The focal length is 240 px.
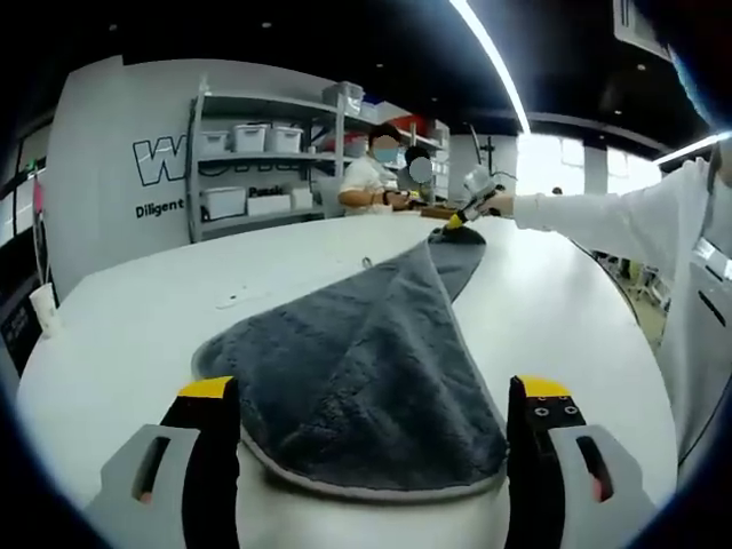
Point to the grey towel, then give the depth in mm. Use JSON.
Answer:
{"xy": [366, 366], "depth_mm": 185}

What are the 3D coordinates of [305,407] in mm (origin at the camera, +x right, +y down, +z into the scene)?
(-45, 92, 145)

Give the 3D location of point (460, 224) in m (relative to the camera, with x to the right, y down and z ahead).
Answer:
(0.250, -0.139, 0.639)

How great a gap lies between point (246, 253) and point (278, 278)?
24.2 cm

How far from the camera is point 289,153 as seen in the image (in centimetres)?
192.4

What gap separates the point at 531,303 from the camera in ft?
1.042

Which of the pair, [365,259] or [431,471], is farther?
[365,259]

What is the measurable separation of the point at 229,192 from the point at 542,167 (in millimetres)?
6218

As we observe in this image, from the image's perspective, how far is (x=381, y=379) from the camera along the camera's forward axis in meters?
0.172

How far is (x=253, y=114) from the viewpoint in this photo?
197.1cm

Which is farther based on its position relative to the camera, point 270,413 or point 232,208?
point 232,208

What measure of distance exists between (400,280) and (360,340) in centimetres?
15.6

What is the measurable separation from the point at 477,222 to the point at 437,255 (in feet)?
2.962

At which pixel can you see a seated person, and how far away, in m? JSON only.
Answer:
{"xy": [372, 177], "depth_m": 1.493}

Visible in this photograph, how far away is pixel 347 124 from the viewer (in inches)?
105.99

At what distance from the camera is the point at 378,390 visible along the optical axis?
161mm

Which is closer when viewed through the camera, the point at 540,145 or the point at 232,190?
the point at 232,190

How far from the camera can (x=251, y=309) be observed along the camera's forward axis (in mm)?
294

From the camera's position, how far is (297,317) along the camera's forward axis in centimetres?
25.7

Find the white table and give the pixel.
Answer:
(126, 333)
